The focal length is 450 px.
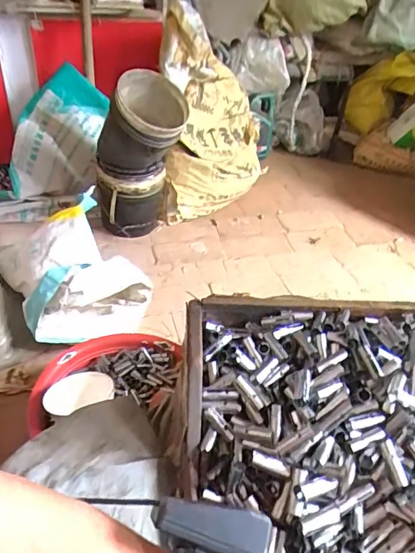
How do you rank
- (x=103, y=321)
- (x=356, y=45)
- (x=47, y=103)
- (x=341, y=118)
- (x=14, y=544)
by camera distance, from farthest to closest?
(x=341, y=118), (x=356, y=45), (x=47, y=103), (x=103, y=321), (x=14, y=544)

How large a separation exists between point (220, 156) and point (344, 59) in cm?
89.2

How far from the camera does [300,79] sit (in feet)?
7.22

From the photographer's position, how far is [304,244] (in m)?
1.67

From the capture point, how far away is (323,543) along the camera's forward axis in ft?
1.22

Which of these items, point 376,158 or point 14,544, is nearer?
point 14,544

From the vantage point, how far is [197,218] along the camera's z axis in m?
1.70

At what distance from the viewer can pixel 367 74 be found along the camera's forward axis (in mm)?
2221

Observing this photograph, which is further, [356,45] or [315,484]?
[356,45]

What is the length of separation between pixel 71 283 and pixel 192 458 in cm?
64.3

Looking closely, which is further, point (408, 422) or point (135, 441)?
point (135, 441)

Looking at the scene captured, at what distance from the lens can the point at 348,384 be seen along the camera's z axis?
0.45 m

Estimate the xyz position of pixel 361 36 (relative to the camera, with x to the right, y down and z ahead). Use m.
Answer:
(0.685, -1.068, 2.029)

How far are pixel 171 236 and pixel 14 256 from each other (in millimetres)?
648

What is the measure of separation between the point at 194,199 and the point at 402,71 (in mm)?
1320

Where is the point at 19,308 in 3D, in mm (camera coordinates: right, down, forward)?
(-440, 76, 1053)

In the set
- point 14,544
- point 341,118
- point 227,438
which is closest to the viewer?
point 14,544

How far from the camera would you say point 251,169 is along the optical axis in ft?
5.67

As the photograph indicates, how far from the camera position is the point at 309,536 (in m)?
0.37

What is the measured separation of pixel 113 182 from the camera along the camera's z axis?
1.38 meters

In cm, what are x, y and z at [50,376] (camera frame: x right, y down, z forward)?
(-32.0, 20.4, 91.4)

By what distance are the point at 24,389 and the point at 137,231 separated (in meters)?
0.70

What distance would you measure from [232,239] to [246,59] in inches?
39.68
